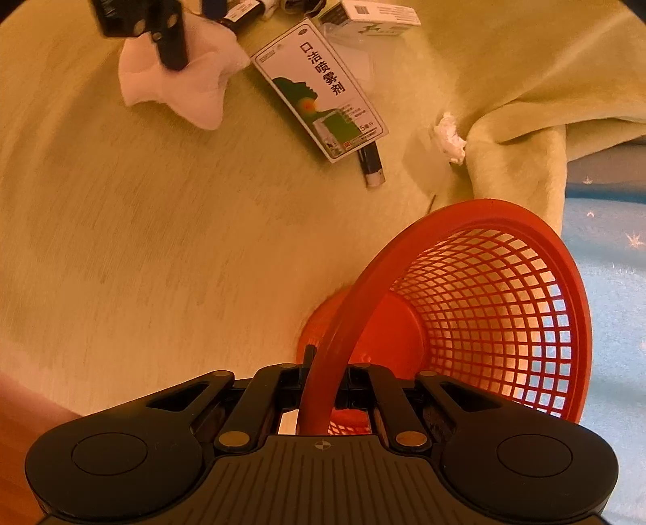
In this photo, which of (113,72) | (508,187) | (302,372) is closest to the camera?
(302,372)

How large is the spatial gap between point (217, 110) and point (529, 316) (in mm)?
254

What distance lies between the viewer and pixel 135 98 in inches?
5.66

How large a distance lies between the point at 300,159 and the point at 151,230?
0.446 feet

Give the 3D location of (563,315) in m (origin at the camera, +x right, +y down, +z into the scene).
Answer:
(0.163, 0.024, 0.142)

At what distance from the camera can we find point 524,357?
0.175 meters

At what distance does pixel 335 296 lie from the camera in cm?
28.1

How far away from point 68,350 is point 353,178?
11.42 inches

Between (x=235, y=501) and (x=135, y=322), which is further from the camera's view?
(x=135, y=322)

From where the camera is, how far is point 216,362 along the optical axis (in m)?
0.222

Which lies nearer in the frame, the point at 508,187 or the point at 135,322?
the point at 135,322

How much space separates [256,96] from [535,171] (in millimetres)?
329

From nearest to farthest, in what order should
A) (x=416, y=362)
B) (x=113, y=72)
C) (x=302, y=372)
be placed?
(x=302, y=372) → (x=113, y=72) → (x=416, y=362)

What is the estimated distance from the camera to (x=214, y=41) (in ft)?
0.434

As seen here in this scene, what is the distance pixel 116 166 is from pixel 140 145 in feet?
0.074

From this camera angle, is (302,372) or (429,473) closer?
(429,473)

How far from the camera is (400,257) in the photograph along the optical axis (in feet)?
0.310

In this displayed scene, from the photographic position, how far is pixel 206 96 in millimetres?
149

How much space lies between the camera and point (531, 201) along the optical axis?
0.265 metres

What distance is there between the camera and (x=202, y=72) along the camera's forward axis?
5.44 inches

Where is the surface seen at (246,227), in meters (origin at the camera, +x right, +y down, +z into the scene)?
(-0.054, -0.040, 0.223)

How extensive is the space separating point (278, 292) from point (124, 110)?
193mm

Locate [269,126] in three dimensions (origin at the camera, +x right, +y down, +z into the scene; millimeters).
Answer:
(-39, -126, 218)
